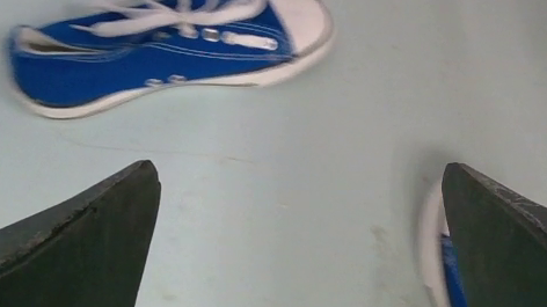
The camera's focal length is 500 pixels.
What's the along-axis gap between the gripper tips and the shoe located at column 236, row 35?
A. 120 mm
B. 203 mm

B

How far sideways must you move the gripper to be aligned with the shoe located at column 236, row 35?
A. left by 47 mm
B. right by 47 mm

A

